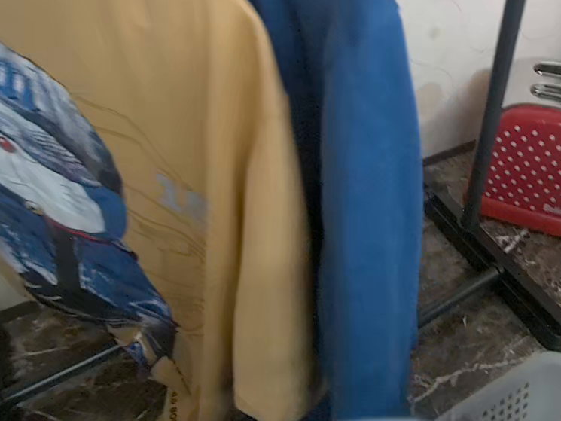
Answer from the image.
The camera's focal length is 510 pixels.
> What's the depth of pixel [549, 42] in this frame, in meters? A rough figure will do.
0.80 m
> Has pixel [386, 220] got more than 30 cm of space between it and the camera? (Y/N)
N
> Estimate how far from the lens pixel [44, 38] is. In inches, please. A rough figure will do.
12 in
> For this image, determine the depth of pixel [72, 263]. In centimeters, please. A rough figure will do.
49 cm
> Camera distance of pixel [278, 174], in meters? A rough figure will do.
0.23 m
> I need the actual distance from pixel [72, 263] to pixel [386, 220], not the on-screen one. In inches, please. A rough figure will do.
14 in
